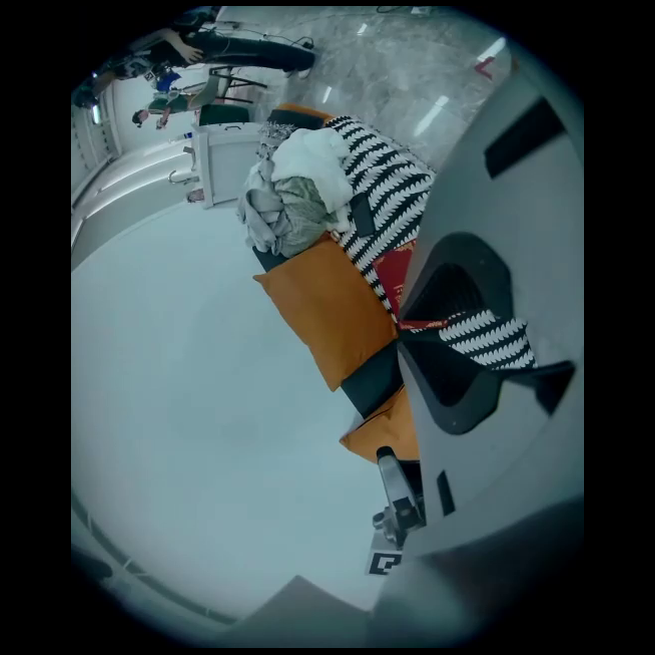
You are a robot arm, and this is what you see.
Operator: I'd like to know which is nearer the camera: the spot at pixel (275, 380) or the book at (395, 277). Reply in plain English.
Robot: I'd say the book at (395, 277).
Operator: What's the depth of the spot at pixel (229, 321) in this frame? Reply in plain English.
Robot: 23.8 inches.
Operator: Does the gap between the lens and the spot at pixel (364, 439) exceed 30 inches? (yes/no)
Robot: no
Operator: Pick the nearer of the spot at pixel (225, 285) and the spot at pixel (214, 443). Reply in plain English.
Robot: The nearer one is the spot at pixel (214, 443).
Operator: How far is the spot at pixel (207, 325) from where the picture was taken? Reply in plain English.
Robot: Maybe 22.2 inches.
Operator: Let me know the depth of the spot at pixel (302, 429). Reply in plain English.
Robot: 22.8 inches or so.
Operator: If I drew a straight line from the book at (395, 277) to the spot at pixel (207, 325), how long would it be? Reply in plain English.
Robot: Around 30.0 inches, point to point.
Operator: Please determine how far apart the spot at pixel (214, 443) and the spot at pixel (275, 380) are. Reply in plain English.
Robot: Looks like 14.9 inches.
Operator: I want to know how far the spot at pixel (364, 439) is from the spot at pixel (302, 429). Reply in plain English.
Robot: Looks like 10.4 inches.
